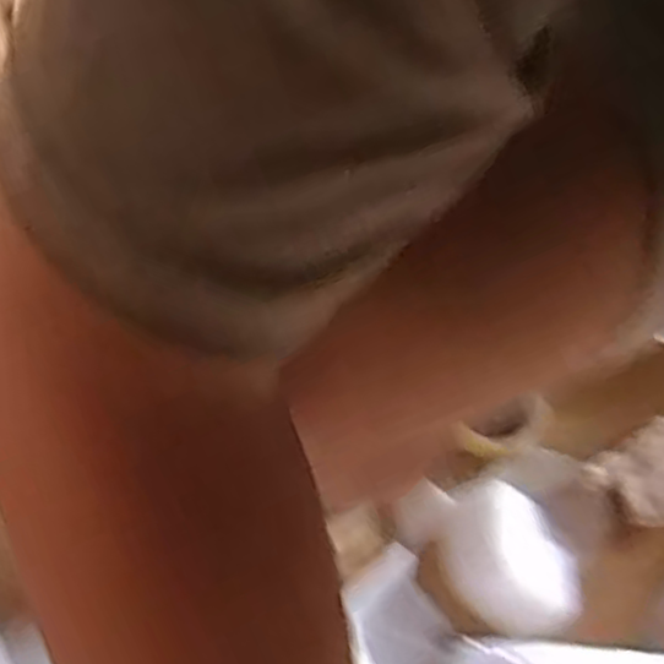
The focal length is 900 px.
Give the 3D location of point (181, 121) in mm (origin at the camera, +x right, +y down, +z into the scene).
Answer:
(-29, -40, 178)

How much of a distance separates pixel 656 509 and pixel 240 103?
0.762 m

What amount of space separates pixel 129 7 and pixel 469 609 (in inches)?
28.69

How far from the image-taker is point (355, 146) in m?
0.184

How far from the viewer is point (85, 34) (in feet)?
0.592

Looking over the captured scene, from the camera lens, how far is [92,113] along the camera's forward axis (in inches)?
7.10

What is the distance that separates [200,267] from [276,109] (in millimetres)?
34

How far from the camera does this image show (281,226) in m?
0.189

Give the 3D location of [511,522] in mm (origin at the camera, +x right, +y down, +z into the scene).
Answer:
(167, 181, 852)

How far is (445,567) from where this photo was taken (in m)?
0.830

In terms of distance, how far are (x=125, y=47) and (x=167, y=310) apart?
2.04 inches

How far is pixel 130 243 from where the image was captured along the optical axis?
0.607ft

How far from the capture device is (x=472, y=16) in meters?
0.179

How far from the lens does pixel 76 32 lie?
0.182 m

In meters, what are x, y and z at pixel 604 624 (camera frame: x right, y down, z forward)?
(0.244, 0.265, 0.814)

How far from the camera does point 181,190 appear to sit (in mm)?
181
